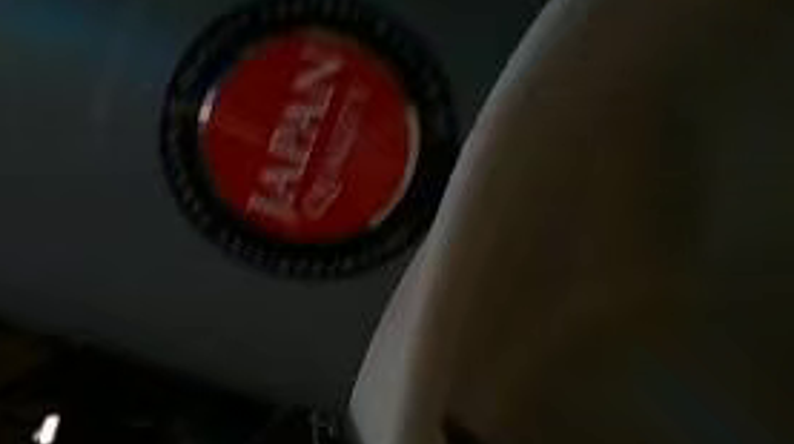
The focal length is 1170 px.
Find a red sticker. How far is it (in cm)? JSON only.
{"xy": [308, 130], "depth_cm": 19.1}
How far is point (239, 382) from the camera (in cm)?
21.2
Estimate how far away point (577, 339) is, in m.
0.126
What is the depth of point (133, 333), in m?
0.207
